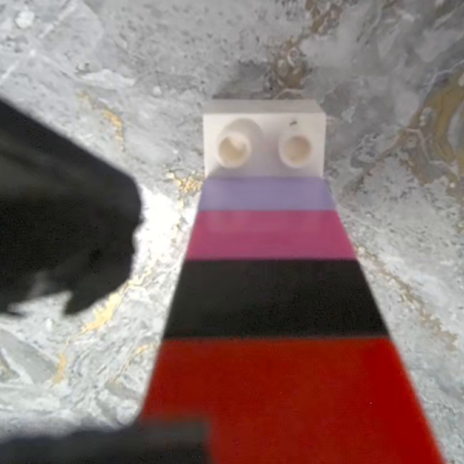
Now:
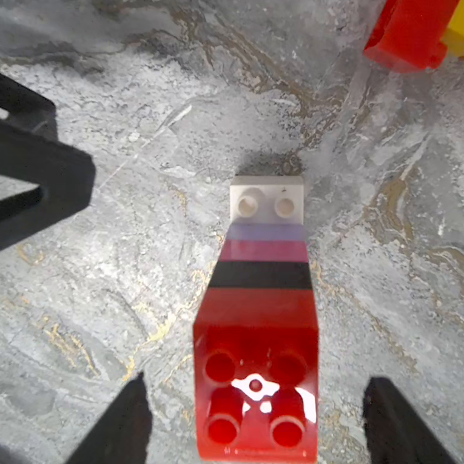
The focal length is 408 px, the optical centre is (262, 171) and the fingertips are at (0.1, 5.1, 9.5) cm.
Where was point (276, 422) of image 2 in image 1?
out of view
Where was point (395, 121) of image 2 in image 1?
out of view
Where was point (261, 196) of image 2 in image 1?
[257, 133]
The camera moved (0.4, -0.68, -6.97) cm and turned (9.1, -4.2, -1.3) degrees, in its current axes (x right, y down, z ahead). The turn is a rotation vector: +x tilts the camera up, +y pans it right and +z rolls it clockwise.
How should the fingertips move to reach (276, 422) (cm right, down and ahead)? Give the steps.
Match in image 1: out of view, so can't triangulate
Depth ~ 10.3 cm
Right of the camera ~ 0.4 cm
Down from the camera ~ 5.9 cm
Offset = (right, down, depth) - fingertips = (0.4, 5.9, 10.3) - (0.1, 5.1, 9.5) = (0.3, 0.8, 0.8) cm
Between the fingers? maybe
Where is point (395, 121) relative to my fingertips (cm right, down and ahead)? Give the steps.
Match in image 1: out of view, so can't triangulate
Depth ~ 18.6 cm
Right of the camera = (x - centre x) * depth / focal length = (395 - 262) * 18.6 / 408 = 6.1 cm
Down from the camera = (y - centre y) * depth / focal length = (121 - 171) * 18.6 / 408 = -2.3 cm
Offset = (right, down, depth) - fingertips = (6.1, -2.3, 18.6) - (0.1, 5.1, 9.5) = (6.0, -7.4, 9.1) cm
Between the fingers? no
